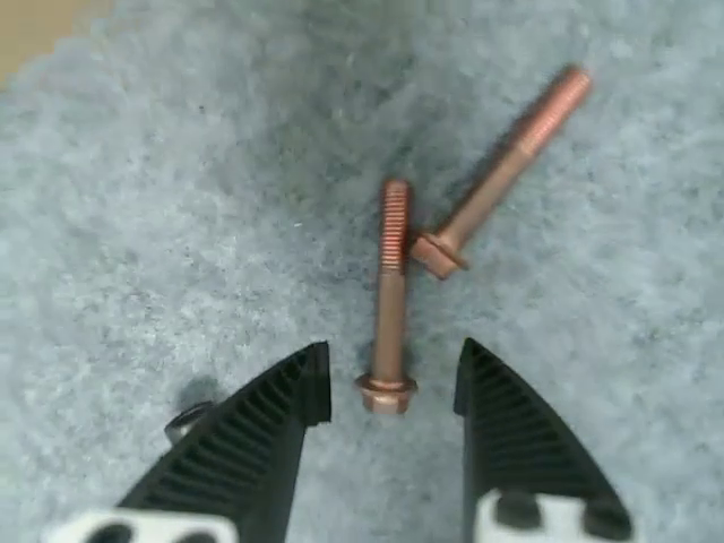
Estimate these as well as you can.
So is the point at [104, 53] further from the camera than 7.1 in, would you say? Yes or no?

No

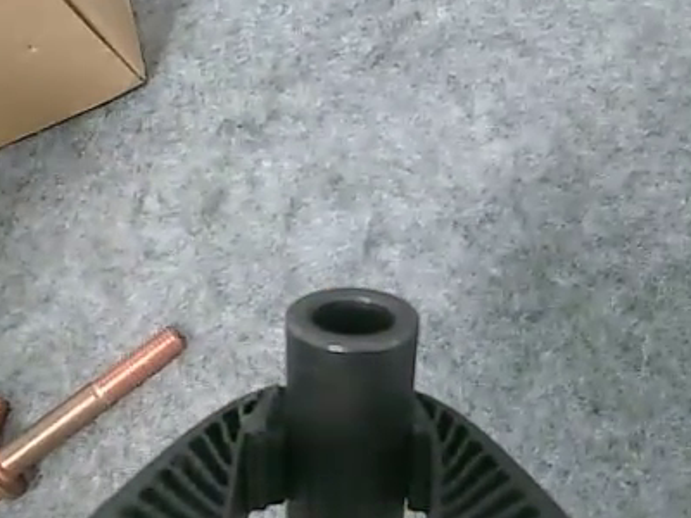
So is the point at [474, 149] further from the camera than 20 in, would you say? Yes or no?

No

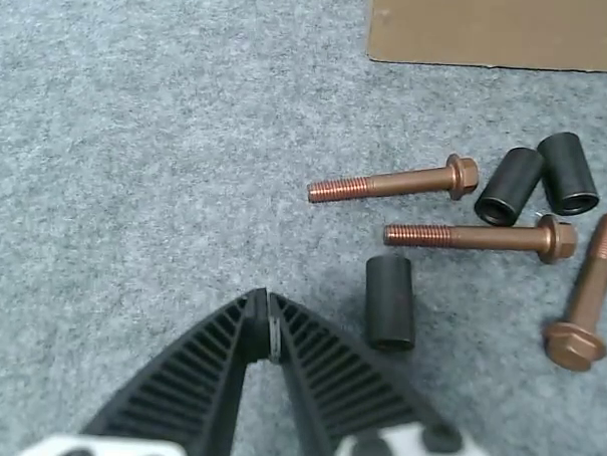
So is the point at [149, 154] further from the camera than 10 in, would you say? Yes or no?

No

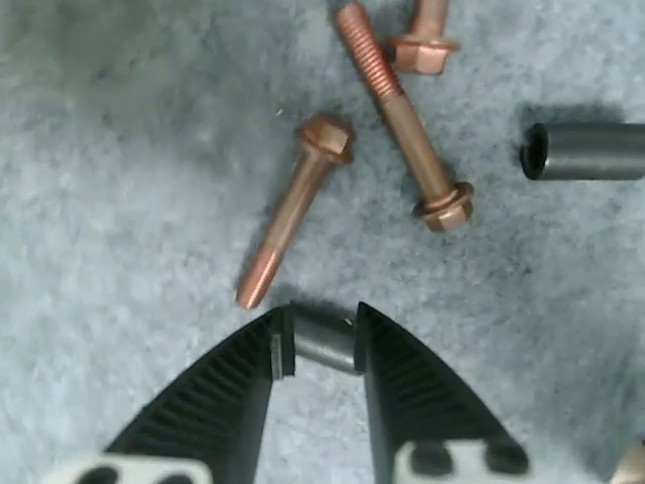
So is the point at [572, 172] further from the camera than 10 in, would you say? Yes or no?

No

